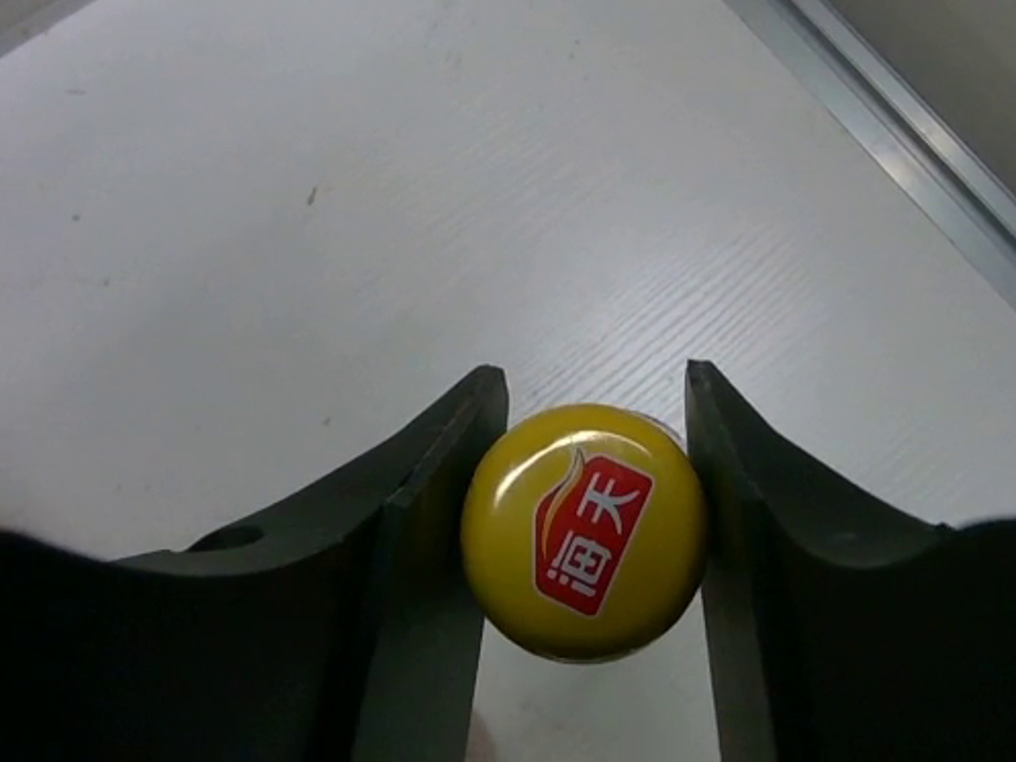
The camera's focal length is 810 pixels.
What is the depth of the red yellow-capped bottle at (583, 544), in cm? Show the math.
True size ~ 3.2 cm
Edge pixels: (583, 405), (583, 660)
Apparent size = 660 - 405 = 255 px
Distance = focal length * true size / apparent size = 810 * 3.2 / 255 = 10.2 cm
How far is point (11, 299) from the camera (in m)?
0.311
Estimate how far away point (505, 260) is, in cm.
31.2
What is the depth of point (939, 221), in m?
0.329
